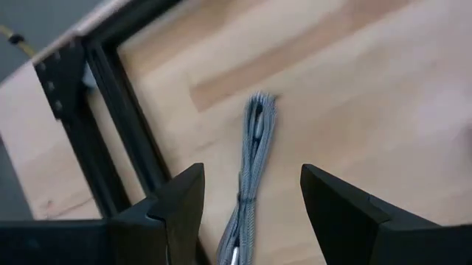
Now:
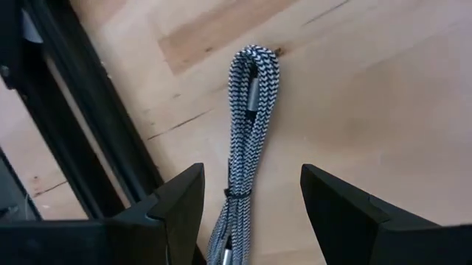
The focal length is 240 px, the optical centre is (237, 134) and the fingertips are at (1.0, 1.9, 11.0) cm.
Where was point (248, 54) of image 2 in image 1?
[258, 98]
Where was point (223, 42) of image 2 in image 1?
[239, 89]
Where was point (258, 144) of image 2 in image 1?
[262, 163]
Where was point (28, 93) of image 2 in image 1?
[72, 123]
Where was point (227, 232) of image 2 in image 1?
[236, 232]
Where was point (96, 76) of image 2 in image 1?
[136, 111]
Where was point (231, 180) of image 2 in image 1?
[242, 187]
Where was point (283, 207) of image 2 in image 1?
[280, 212]
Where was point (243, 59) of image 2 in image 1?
[253, 101]
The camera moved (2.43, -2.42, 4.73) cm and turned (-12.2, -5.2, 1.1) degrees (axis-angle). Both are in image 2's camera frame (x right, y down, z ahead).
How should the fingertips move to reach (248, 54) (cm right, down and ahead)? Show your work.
Same point in image 1: (258, 98)
Lens distortion: small
With the camera's turn undone = (258, 98) rotated by (12.2, 5.2, -1.1) degrees = (281, 42)
Shift in x = 281 − 248 = 33 px
Pixels from centre = 281 − 237 = 44 px
Depth = (focal length × move right − pixels from centre × move ahead) / shift = (240 × 2.43 − 44 × 4.73) / 33 = (583.2 − 208.12) / 33 = 375.08 / 33 = 11.4 cm
Right of the camera = (x − centre x) × depth / focal length = (248 − 237) × 11.4 / 240 = 0.5 cm
Down from the camera = (y − centre y) × depth / focal length = (54 − 134) × 11.4 / 240 = -3.8 cm
From the fingertips = (right, down, depth) − fingertips = (0.5, -3.8, 11.4) − (1.0, 1.9, 11.0) = (-0.5, -5.7, 0.4) cm
Would closing now pinch that exact spot? no
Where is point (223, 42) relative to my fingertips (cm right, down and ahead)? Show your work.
Same point in image 1: (239, 89)
Lens distortion: small
With the camera's turn undone = (239, 89) rotated by (12.2, 5.2, -1.1) degrees = (260, 32)
Shift in x = 260 − 223 = 37 px
Pixels from centre = 260 − 237 = 23 px
Depth = (focal length × move right − pixels from centre × move ahead) / shift = (240 × 2.43 − 23 × 4.73) / 37 = (583.2 − 108.79) / 37 = 474.41 / 37 = 12.8 cm
Right of the camera = (x − centre x) × depth / focal length = (223 − 237) × 12.8 / 240 = -0.7 cm
Down from the camera = (y − centre y) × depth / focal length = (42 − 134) × 12.8 / 240 = -4.9 cm
From the fingertips = (right, down, depth) − fingertips = (-0.7, -4.9, 12.8) − (1.0, 1.9, 11.0) = (-1.7, -6.8, 1.8) cm
Would closing now pinch that exact spot? no
